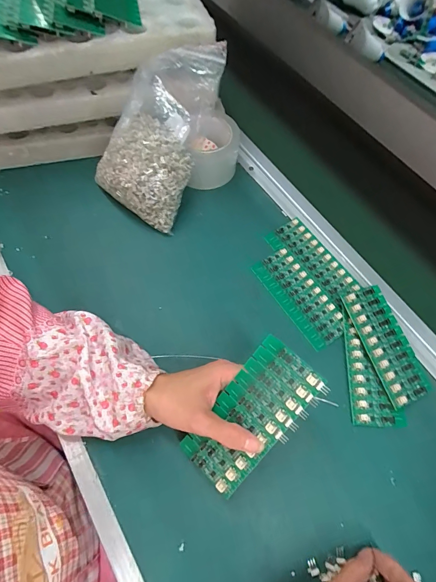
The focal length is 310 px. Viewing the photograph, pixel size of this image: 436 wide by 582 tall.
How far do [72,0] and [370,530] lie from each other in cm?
68.1

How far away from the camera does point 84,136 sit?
462mm

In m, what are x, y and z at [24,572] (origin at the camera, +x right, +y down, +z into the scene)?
(-0.135, 0.197, 0.226)

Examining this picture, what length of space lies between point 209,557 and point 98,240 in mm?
393

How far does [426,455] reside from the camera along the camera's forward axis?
1.102ft

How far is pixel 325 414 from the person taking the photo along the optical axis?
34.9 centimetres

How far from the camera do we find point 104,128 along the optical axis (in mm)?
460

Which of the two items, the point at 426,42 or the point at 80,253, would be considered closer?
the point at 80,253

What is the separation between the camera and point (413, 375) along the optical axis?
364 millimetres

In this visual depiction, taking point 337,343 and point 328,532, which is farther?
point 337,343

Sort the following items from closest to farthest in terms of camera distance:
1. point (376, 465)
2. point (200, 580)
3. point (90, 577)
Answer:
point (200, 580)
point (376, 465)
point (90, 577)

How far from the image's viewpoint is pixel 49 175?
0.479 metres

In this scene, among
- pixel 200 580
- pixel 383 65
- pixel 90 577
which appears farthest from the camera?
pixel 383 65

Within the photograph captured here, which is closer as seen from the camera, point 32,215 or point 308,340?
point 308,340

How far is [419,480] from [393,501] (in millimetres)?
37

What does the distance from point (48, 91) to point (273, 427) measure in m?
0.483

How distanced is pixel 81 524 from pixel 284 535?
0.242m

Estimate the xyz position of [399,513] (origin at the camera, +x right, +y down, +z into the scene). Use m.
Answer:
(0.180, 0.221, 0.312)

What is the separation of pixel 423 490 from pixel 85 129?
61.7 cm

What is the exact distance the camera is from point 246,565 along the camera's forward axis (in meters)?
0.294

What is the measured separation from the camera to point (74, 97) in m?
0.416

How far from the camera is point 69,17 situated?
14.32 inches

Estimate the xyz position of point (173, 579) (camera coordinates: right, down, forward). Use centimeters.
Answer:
(-4.0, 25.7, 28.6)
